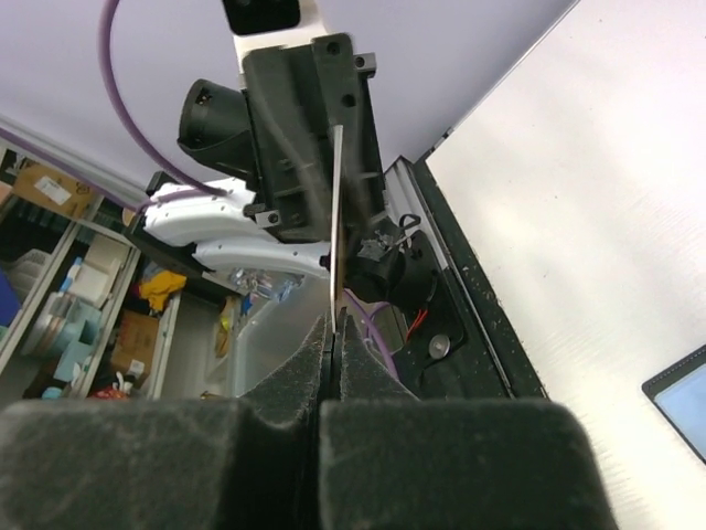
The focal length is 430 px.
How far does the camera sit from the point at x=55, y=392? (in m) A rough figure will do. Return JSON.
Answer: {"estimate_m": 1.90}
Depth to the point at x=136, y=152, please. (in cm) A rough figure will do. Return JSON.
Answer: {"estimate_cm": 70}
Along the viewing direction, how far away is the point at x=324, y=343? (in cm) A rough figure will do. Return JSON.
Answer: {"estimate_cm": 11}
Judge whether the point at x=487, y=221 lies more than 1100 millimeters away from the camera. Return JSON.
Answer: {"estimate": false}
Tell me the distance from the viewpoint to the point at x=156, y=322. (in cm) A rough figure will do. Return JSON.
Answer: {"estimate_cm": 241}
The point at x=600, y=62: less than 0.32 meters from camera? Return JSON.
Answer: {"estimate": false}
